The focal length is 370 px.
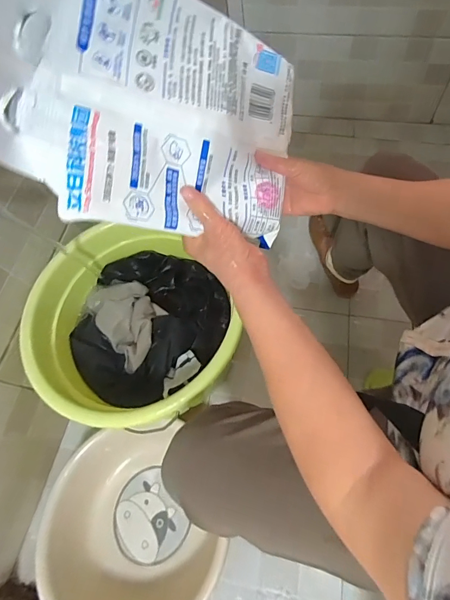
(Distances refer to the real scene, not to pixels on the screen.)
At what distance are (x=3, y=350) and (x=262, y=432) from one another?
1.514ft

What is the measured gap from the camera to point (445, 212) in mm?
388

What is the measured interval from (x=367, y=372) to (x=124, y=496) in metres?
0.566

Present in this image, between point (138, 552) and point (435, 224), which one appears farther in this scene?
point (138, 552)

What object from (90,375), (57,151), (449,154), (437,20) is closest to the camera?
(57,151)

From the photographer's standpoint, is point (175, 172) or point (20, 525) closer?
point (175, 172)

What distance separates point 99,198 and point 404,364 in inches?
14.38

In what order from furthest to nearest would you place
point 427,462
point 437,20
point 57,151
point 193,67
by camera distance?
point 437,20 → point 193,67 → point 57,151 → point 427,462

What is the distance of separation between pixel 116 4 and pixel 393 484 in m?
0.477

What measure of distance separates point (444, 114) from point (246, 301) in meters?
1.151

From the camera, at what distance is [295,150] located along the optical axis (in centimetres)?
111.1

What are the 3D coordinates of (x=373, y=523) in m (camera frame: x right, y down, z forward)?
(0.110, 0.152, 0.296)

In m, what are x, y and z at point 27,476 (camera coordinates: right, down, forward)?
(-0.354, 0.301, 0.806)

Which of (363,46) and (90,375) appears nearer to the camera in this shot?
(90,375)

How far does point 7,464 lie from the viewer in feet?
2.428

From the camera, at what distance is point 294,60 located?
0.944 m

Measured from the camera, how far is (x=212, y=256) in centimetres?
39.7

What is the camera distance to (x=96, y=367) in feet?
2.348

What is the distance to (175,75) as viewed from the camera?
36.6cm

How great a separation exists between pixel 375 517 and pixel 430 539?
6.3 cm

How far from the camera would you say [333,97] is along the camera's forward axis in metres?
1.061

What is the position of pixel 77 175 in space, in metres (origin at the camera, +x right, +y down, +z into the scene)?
(-0.132, -0.119, 0.333)

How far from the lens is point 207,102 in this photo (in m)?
0.381
